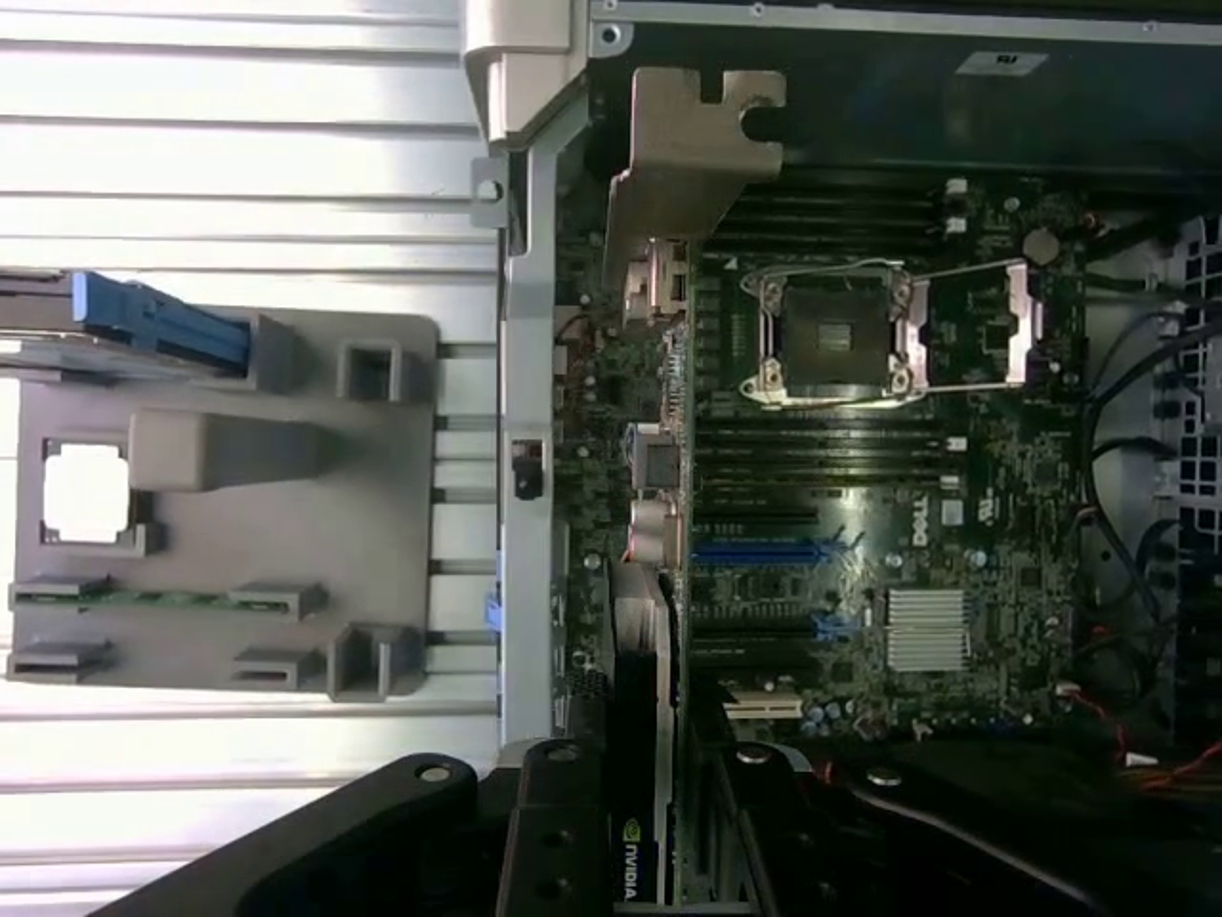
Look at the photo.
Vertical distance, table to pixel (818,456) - 17 millimetres.
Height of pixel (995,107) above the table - 89 millimetres.
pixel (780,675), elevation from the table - 17 millimetres.
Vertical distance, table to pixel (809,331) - 18 millimetres.
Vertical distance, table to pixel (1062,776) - 73 millimetres.
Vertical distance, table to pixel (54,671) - 33 millimetres.
